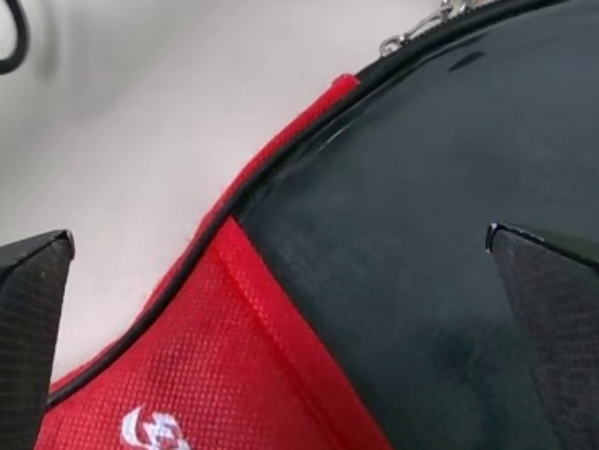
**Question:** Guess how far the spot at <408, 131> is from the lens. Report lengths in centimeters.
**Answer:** About 18.3 cm from the camera.

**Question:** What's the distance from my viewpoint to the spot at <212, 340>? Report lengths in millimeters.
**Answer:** It's about 163 mm away.

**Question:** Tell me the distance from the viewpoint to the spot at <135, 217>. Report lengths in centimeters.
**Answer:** Estimated at 19.3 cm.

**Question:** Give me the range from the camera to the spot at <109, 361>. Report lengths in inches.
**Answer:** 6.5 in.

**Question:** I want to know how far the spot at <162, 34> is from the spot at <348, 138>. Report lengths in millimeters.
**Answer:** Straight line: 93 mm.

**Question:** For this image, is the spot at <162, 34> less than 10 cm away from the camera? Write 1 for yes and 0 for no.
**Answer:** 0

